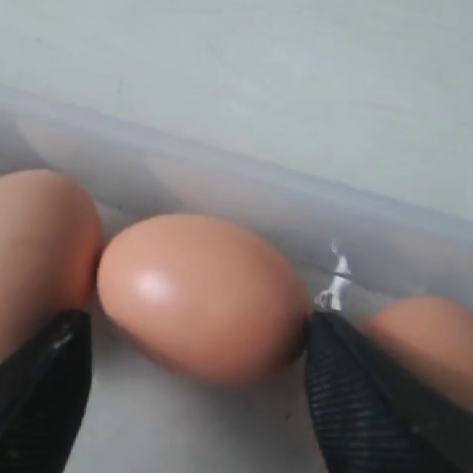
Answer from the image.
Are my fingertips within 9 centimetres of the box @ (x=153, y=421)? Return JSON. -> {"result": true}
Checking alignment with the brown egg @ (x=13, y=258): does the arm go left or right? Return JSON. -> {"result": "left"}
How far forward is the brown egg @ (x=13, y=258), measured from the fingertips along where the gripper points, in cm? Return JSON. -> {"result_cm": 0.7}
